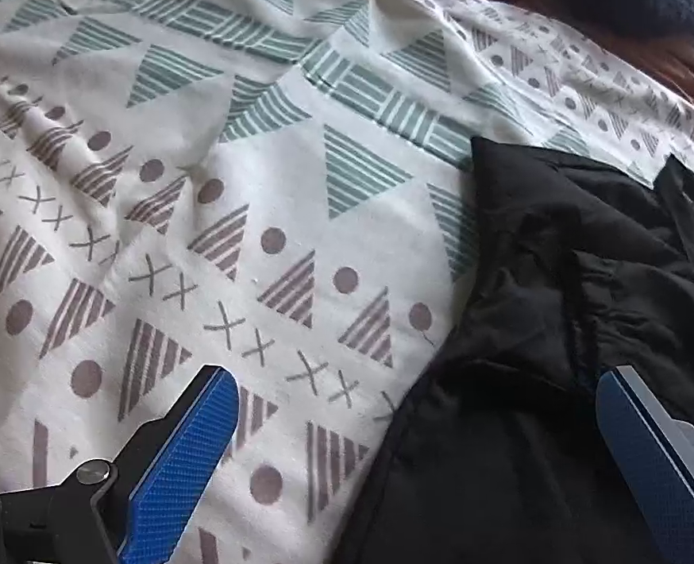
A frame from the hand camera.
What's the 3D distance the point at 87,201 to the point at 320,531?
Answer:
20.1 centimetres
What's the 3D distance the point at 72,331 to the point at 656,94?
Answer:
63.1 centimetres
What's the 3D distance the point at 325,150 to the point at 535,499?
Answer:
24.0 centimetres
